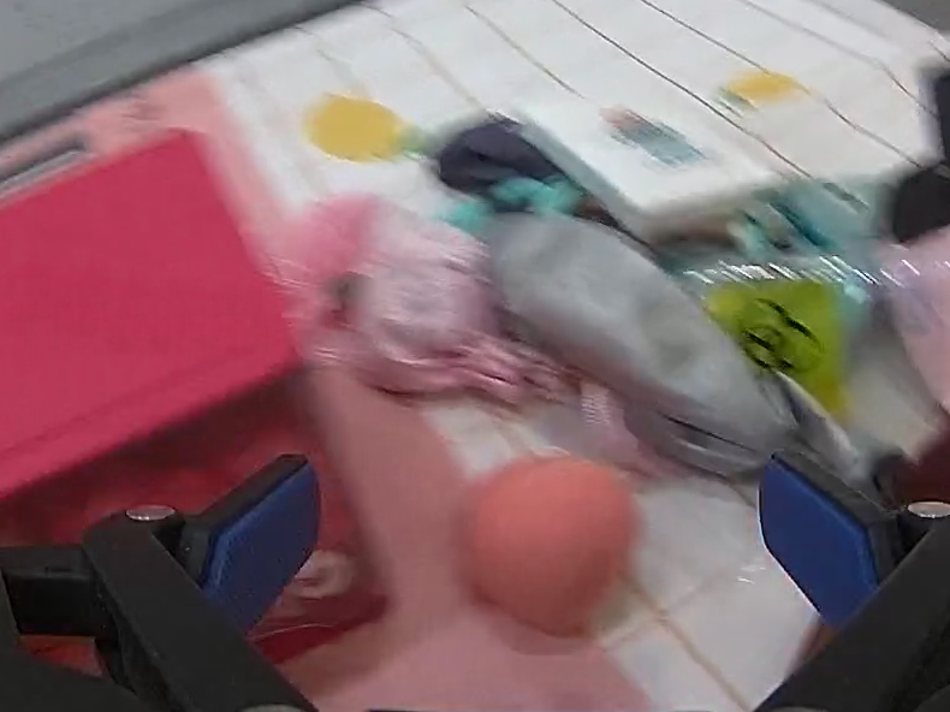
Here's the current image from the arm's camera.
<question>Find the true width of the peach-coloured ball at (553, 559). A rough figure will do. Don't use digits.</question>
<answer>fifty millimetres</answer>
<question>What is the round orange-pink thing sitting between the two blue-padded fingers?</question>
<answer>It looks like a ball.</answer>
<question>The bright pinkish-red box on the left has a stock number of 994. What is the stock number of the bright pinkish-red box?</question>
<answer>Its stock number is 994.</answer>
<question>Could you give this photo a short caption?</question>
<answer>Robot gripper over a cluttered table</answer>
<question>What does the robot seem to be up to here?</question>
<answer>Possibly reaching to pick something up</answer>
